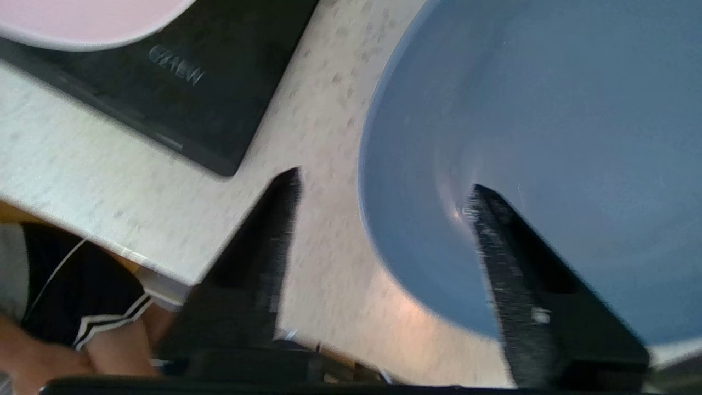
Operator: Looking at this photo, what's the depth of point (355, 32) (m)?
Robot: The depth is 0.152 meters.
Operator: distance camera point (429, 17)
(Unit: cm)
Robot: It's 12.3 centimeters away.
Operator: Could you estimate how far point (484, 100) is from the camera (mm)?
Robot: Estimated at 149 millimeters.
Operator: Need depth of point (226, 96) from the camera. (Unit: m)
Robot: Estimated at 0.167 meters.
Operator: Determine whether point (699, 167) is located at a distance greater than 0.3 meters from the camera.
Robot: no
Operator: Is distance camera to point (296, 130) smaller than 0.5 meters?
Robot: yes
